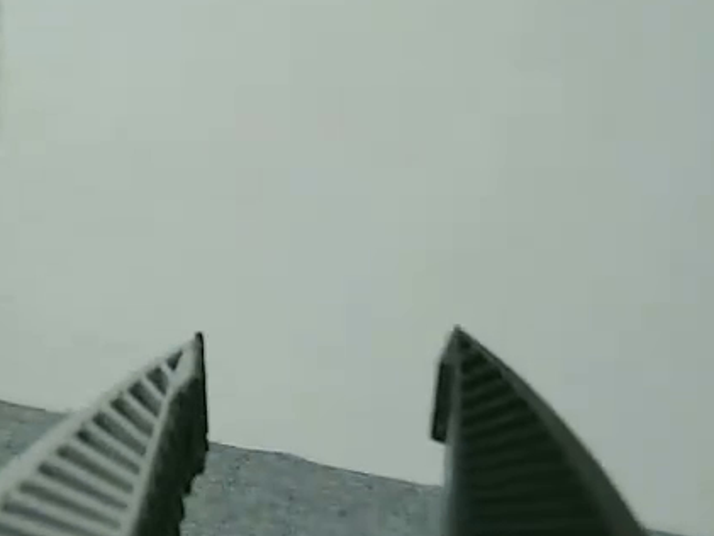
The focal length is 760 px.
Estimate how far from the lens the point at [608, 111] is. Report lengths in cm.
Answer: 47.1 centimeters.
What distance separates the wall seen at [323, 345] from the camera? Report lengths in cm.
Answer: 54.2 centimeters.
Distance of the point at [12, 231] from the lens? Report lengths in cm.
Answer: 54.1 centimeters.
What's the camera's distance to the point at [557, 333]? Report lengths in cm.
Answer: 51.8 centimeters.
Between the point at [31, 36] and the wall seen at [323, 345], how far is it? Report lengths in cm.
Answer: 29.2 centimeters.
